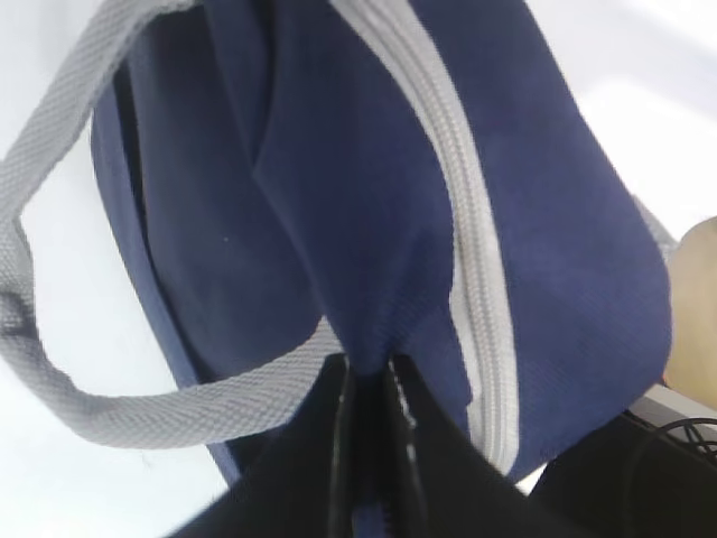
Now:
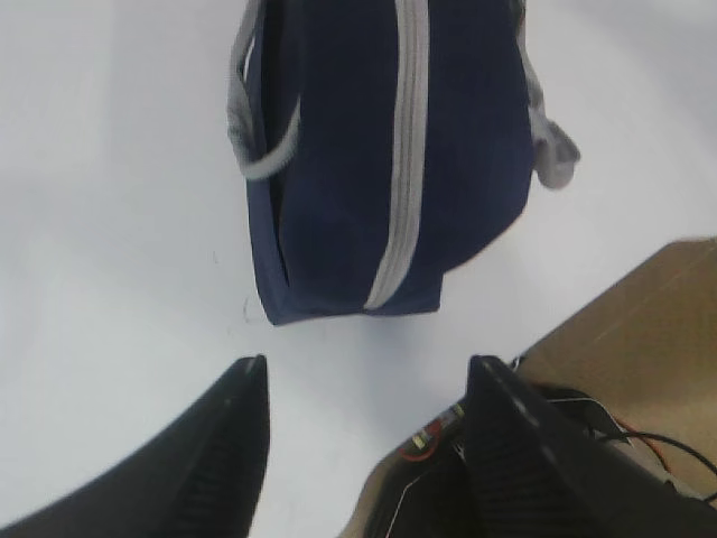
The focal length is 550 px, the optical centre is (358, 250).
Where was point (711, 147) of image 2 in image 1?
[695, 102]
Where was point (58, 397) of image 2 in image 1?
out of view
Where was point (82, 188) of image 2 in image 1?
out of view
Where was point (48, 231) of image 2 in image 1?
out of view
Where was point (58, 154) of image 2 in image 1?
out of view
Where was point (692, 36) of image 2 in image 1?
out of view
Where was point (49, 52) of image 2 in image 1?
out of view
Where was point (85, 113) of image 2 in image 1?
out of view
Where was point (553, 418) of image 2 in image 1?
on the gripper
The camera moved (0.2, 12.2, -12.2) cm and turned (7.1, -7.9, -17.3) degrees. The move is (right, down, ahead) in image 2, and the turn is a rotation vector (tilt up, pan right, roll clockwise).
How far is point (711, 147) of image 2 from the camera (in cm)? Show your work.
In image 1: (695, 102)
Lens distortion: small
With the camera's turn undone = (695, 102) rotated by (-7.1, 7.9, 17.3) degrees = (825, 288)
Disparity in y = 288 - 147 = 141 px
Pixels from centre = 288 - 250 = 38 px
Depth = (focal length * move down - pixels from centre * move ahead) / disparity = (550 * 12.2 - 38 * (-12.2)) / 141 = (6710 - (-463.6)) / 141 = 7173.6 / 141 = 50.9 cm
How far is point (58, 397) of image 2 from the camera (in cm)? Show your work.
In image 1: out of view, so can't triangulate
Depth by eye ≈ 42.1 cm
